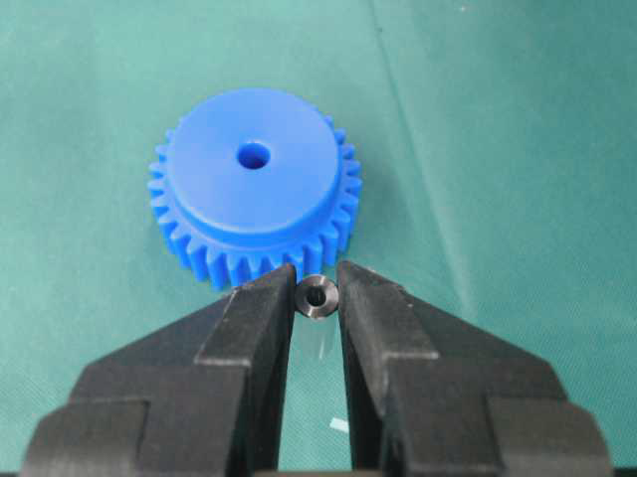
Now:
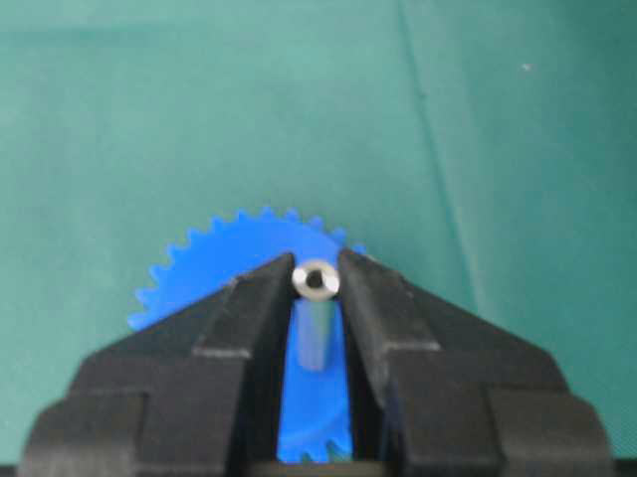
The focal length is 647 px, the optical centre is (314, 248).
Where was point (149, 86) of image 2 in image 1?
out of view
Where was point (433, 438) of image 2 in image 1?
on the gripper
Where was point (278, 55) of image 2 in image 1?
out of view
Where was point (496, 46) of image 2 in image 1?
out of view
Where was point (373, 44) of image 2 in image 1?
out of view
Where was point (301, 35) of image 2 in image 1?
out of view
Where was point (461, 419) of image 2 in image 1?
on the gripper
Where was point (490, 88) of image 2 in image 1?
out of view
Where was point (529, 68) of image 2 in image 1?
out of view
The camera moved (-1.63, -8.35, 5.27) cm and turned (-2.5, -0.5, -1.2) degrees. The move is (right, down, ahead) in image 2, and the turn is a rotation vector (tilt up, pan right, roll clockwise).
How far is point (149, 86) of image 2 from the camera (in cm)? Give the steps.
In image 1: out of view, so can't triangulate
Estimated depth ≈ 27.6 cm
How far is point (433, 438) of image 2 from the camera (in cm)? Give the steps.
In image 1: it moves with the camera, so can't triangulate
Estimated depth ≈ 7.2 cm
